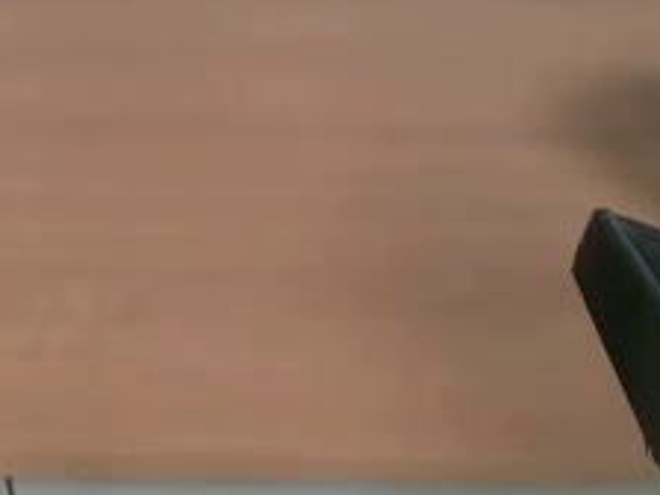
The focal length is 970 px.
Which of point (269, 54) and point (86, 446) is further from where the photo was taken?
point (269, 54)

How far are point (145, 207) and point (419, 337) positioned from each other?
6.71 inches

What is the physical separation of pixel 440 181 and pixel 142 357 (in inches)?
9.18

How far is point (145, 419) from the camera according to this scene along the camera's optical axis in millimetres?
398

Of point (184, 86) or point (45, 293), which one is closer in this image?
point (45, 293)

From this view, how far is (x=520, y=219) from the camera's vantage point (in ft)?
1.831

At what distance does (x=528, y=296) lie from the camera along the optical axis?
1.644 feet

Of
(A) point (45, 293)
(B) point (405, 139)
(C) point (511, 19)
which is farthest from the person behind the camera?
(C) point (511, 19)

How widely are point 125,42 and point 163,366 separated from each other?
1.162 ft

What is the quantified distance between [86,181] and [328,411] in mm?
218

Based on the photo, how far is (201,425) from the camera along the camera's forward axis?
1.310 feet

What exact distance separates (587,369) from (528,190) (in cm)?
15.4

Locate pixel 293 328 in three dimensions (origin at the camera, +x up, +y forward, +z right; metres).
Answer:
(-0.039, 0.458, -0.019)

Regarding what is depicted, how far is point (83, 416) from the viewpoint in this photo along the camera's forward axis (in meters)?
0.394

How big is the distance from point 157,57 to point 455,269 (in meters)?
0.295

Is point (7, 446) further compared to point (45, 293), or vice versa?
point (45, 293)

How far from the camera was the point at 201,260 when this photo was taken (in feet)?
1.617

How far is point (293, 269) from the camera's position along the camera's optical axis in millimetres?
495

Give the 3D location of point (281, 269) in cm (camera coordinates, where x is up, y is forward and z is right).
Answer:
(-1.2, 49.4, -2.6)

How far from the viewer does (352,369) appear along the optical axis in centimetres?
44.1

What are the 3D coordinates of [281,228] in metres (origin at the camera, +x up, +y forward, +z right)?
(0.010, 0.526, -0.028)

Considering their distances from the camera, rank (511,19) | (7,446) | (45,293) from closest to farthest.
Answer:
(7,446) → (45,293) → (511,19)

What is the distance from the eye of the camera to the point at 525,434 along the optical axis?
1.383ft
